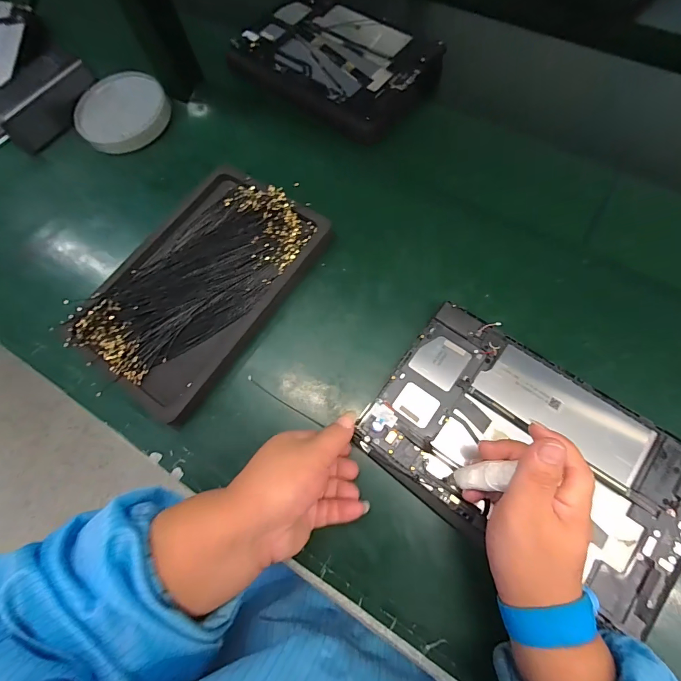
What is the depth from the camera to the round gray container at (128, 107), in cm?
45.5
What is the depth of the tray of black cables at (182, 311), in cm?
36.2
